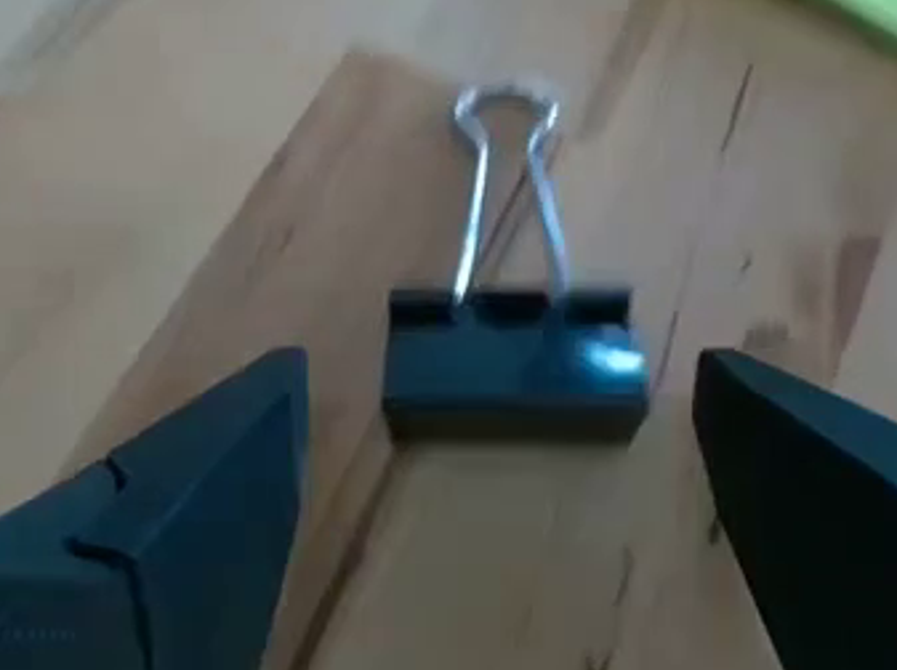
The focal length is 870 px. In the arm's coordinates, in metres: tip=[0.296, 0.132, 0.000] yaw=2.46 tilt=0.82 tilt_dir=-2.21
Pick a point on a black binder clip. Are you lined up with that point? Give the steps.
Black binder clip: at (515, 365)
Where the gripper would land, going straight down: (515, 383)
Gap right in the picture: about 0.000 m
Gap up in the picture: about 0.002 m
Picture right, in the arm's axes = (cos(yaw), sin(yaw)) = (cos(2.46), sin(2.46)) = (-0.777, 0.630)
Picture up, in the arm's axes = (-sin(yaw), cos(yaw)) = (-0.630, -0.777)
Move = gap right * picture right + gap up * picture up = 0.000 * (-0.777, 0.630) + 0.002 * (-0.630, -0.777) = (-0.001, -0.002) m
Target = tip + move = (0.296, 0.132) + (-0.001, -0.002) = (0.295, 0.130) m
Distance to move = sqrt((-0.001)^2 + (-0.002)^2) = 0.002 m
Lined up (within 0.02 m)? 0.002 < 0.02, so yes
